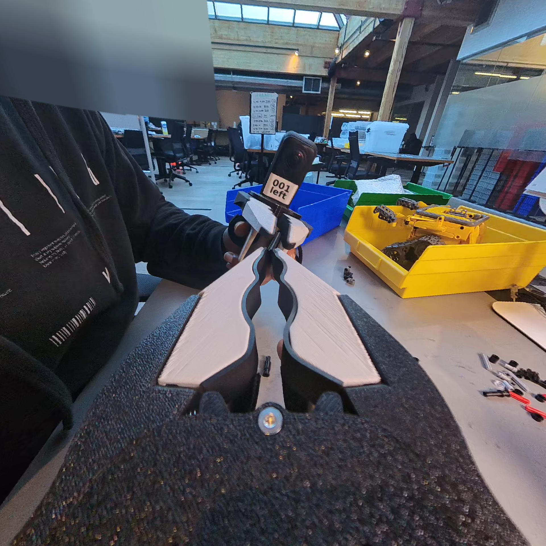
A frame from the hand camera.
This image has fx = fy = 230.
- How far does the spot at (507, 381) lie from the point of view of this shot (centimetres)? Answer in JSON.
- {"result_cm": 25.2}
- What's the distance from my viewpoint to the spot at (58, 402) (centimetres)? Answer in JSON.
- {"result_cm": 18.3}
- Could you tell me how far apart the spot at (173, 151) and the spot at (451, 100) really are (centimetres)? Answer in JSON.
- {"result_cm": 577.3}
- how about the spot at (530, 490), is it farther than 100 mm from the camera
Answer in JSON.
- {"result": true}
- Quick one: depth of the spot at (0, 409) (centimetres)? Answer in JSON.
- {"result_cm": 14.5}
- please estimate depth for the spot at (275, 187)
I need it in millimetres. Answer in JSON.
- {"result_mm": 299}
